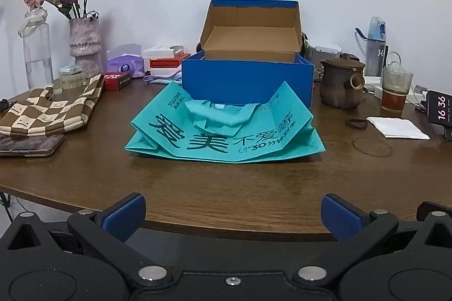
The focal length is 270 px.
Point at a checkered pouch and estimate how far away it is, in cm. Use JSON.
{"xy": [37, 114], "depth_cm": 47.3}
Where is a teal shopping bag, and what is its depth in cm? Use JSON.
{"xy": [179, 127], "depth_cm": 44.3}
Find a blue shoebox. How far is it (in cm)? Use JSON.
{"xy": [250, 40], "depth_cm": 81.5}
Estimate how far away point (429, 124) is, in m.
0.523
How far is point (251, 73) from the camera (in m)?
0.563
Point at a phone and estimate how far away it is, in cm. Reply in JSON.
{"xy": [448, 111], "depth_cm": 44.2}
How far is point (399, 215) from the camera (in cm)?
26.1
